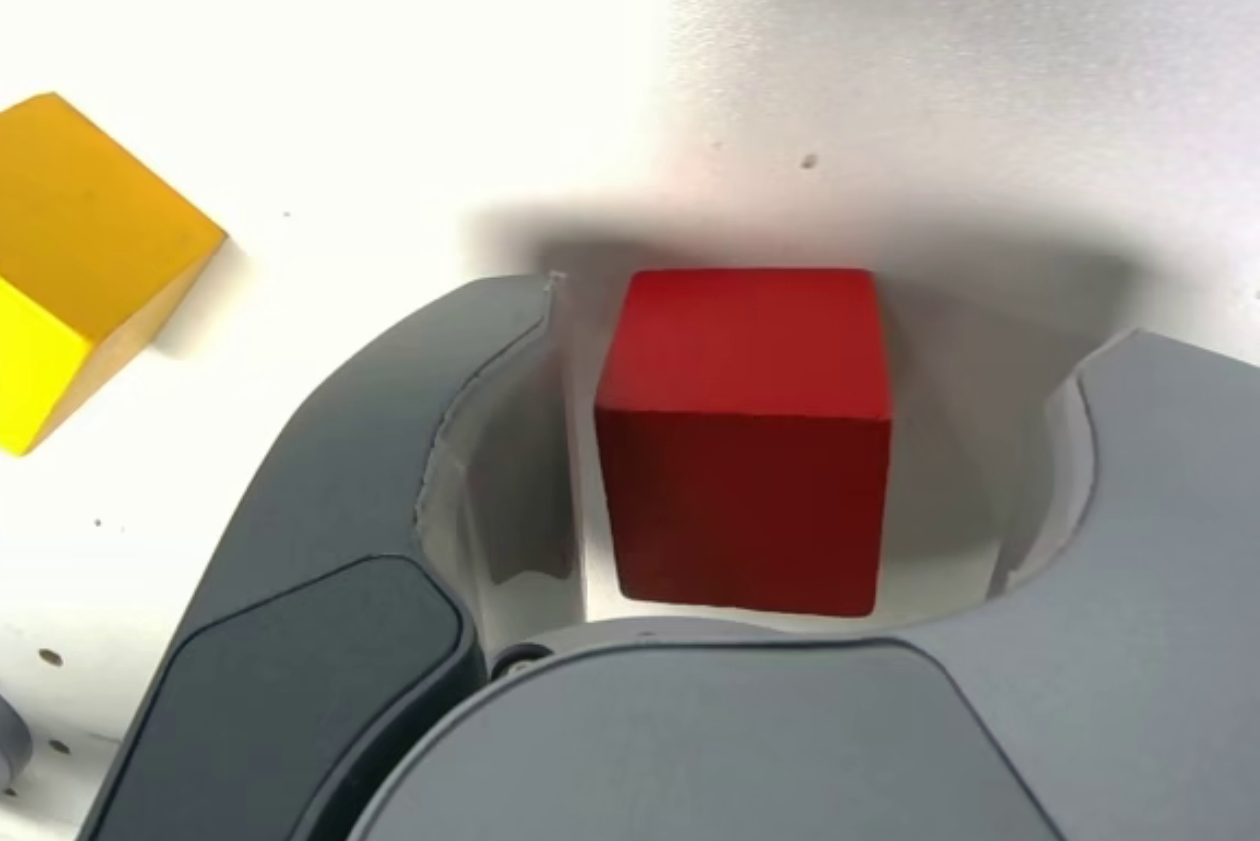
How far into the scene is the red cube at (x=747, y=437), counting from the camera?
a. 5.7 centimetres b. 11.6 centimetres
b.
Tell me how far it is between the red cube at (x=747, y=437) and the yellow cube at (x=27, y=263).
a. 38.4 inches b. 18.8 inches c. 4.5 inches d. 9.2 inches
c.
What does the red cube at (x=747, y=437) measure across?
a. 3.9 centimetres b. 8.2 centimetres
a.
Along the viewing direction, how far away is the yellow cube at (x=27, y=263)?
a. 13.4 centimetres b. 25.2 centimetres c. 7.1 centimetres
a.
